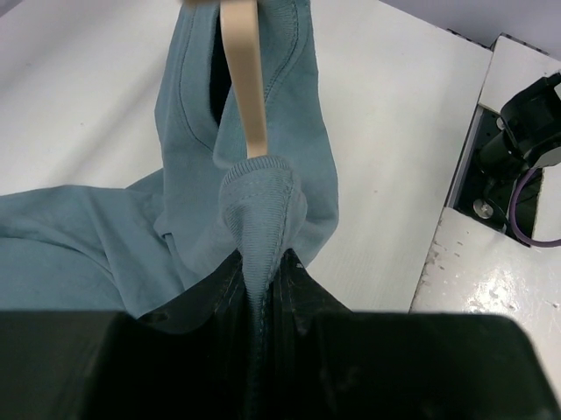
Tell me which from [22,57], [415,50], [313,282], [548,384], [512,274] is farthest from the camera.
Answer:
[415,50]

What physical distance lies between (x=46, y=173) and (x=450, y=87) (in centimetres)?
60.6

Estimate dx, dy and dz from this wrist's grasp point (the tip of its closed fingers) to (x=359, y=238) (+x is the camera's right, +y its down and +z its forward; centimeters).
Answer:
(11.1, 1.3, 28.7)

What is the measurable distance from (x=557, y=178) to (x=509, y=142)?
15.5cm

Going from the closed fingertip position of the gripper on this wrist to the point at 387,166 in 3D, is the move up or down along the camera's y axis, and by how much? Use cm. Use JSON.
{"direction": "up", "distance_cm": 8.6}

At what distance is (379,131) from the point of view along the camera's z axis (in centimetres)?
50.4

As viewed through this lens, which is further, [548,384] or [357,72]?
[357,72]

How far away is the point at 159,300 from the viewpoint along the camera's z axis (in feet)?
1.128

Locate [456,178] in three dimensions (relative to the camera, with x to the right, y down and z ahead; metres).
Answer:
(0.257, -0.054, 0.488)

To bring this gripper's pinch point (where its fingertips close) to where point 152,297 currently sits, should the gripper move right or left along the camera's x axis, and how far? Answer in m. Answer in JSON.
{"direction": "left", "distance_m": 0.119}

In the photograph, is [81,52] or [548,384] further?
[81,52]

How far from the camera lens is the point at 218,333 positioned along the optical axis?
0.230 feet

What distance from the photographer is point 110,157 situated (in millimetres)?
437

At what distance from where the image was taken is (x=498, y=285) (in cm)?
43.3

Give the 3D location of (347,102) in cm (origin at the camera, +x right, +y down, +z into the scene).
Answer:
(10.7, -17.1, 51.8)

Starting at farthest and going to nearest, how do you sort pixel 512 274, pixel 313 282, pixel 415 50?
pixel 415 50 → pixel 512 274 → pixel 313 282

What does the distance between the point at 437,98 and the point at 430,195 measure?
0.180m

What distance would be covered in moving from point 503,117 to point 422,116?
0.126 m

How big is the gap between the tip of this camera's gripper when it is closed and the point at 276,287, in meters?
0.053

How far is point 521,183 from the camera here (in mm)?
488

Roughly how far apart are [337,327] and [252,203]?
0.266ft

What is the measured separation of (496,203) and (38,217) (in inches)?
22.71

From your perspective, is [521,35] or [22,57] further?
[521,35]

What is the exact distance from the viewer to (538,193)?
1.640 ft

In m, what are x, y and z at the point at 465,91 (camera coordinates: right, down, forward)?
(0.309, -0.204, 0.557)

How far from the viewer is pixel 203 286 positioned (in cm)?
9.6

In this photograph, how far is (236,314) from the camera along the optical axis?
91 mm
